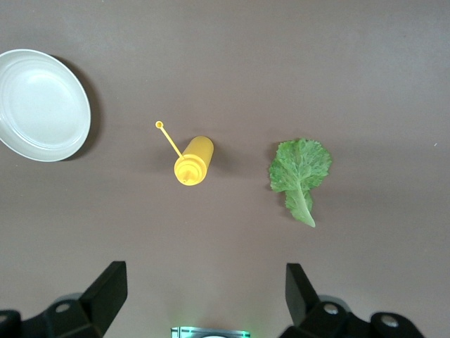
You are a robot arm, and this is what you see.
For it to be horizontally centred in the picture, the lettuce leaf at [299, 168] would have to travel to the left.
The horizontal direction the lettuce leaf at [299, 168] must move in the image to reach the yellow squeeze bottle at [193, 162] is left.
